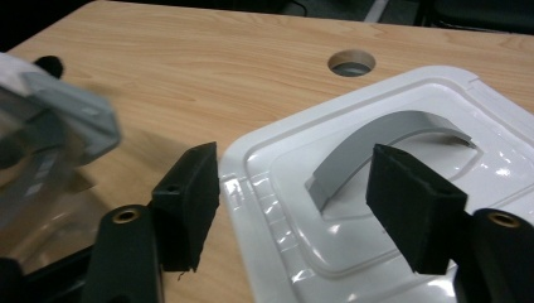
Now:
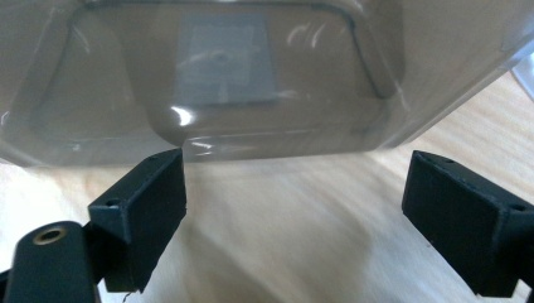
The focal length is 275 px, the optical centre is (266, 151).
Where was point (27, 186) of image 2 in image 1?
out of view
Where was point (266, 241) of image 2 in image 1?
out of view
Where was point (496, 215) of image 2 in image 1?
on the gripper
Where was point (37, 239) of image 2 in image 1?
on the gripper
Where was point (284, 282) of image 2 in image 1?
out of view
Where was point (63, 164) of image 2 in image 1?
out of view
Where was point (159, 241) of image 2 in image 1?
on the gripper
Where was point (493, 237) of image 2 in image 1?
on the gripper
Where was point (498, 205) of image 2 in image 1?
on the gripper
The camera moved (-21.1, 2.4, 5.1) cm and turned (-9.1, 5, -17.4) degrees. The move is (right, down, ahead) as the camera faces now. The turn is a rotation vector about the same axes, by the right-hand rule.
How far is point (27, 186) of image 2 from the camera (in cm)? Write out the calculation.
Match in image 1: out of view, so can't triangulate
Estimated depth ≈ 11.0 cm
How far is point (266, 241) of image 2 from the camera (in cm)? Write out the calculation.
Match in image 1: out of view, so can't triangulate
Estimated depth ≈ 10.7 cm
